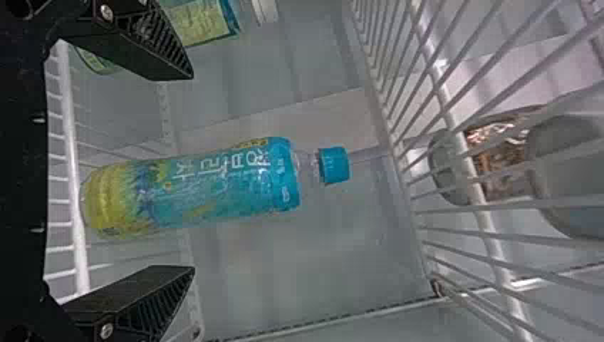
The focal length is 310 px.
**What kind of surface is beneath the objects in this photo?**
They are above a smooth, pale grey surface.

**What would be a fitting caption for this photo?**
A gripper's view of a labelled drink bottle among white wire dividers.

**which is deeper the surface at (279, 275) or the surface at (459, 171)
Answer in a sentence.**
The surface at (279, 275) sits farther back.

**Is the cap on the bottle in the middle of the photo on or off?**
The cap is on.

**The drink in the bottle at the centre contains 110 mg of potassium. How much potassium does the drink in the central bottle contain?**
It contains 110 mg of potassium.

